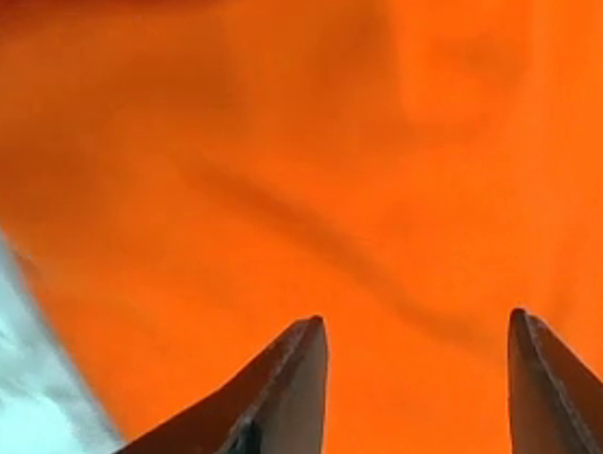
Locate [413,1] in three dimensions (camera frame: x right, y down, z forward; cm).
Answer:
(2.4, -4.8, 18.0)

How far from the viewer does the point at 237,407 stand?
101 mm

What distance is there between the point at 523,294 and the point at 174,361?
0.102 m

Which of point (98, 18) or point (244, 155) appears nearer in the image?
point (98, 18)

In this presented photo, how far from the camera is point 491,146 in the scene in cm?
21.4

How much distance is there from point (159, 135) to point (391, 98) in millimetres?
51

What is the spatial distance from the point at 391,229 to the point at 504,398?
0.076 m

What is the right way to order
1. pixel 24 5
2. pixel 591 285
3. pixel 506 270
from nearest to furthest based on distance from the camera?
pixel 24 5, pixel 506 270, pixel 591 285

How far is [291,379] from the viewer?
11.1cm

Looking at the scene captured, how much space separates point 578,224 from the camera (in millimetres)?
245

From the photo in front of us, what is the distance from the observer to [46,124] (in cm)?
17.5

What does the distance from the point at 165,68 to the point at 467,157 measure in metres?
0.079

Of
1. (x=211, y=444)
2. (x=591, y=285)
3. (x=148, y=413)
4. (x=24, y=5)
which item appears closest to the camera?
(x=211, y=444)

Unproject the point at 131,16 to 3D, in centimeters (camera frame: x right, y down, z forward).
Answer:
(-3.2, -4.0, 16.7)

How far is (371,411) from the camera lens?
0.748 ft

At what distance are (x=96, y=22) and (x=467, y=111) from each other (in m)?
0.088

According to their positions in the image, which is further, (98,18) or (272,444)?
(98,18)

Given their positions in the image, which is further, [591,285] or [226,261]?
[591,285]

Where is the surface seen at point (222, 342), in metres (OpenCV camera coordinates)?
(-0.018, 0.027, 0.206)

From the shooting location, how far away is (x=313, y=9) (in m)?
0.175

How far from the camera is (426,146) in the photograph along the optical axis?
202 millimetres

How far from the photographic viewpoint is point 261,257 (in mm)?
201

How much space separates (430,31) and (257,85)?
0.041 metres
